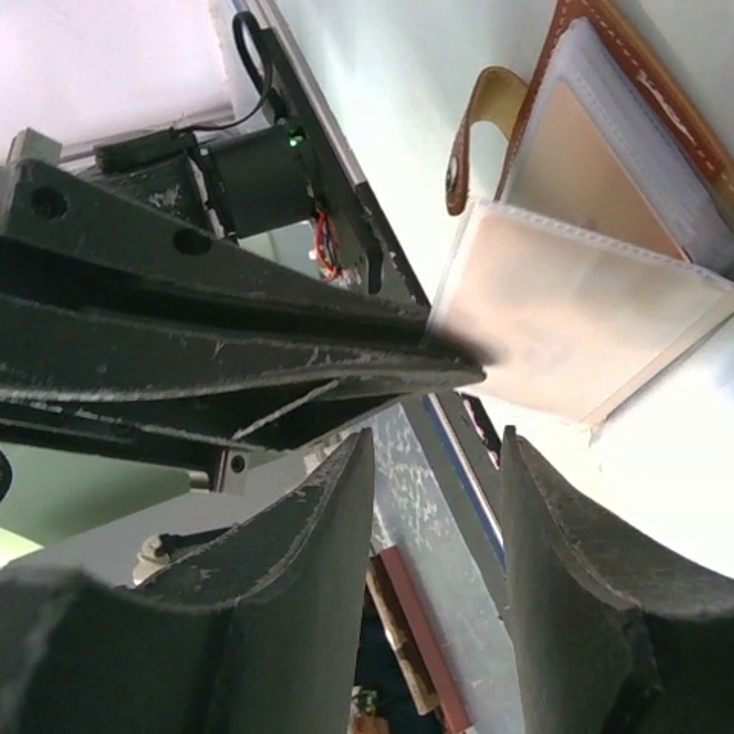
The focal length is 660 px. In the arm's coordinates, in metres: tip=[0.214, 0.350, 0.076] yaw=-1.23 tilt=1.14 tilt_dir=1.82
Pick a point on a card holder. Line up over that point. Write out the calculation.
Card holder: pixel (502, 100)
Where the gripper would land: (617, 375)
Error right in the picture ≈ -0.077 m
Error up in the picture ≈ 0.037 m
Picture right, in the arm's axes = (cos(yaw), sin(yaw)) = (cos(-1.23), sin(-1.23)) = (0.334, -0.942)
Picture up, in the arm's axes = (-sin(yaw), cos(yaw)) = (0.942, 0.334)
Move = error right · picture right + error up · picture up = -0.077 · (0.334, -0.942) + 0.037 · (0.942, 0.334) = (0.009, 0.085) m
New position = tip + move = (0.214, 0.350) + (0.009, 0.085) = (0.223, 0.435) m
Distance to move = √(0.009² + 0.085²) = 0.085 m
Lined up before the move (within 0.02 m)? 0.085 ≥ 0.02, so no
